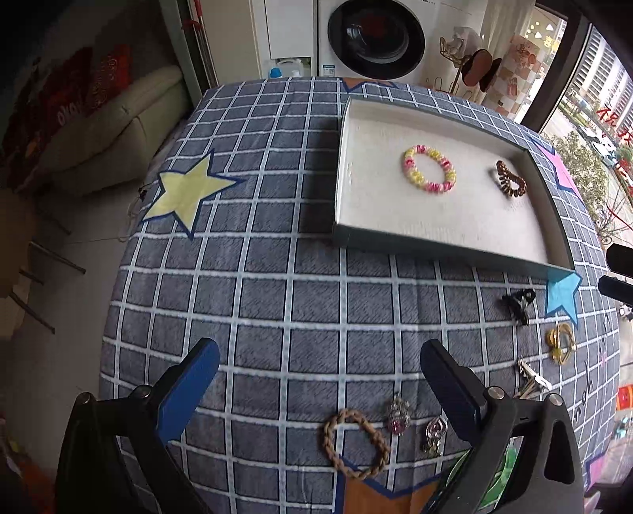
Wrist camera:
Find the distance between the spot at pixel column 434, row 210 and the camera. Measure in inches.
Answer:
8.7 in.
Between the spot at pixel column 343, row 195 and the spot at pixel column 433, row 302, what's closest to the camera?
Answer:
The spot at pixel column 433, row 302.
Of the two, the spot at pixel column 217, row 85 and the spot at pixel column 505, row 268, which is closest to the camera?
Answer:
The spot at pixel column 505, row 268.
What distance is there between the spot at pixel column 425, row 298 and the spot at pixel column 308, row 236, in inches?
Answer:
4.5 in.
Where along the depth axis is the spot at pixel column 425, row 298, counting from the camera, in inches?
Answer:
7.5 in.
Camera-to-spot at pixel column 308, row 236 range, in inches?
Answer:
8.4 in.
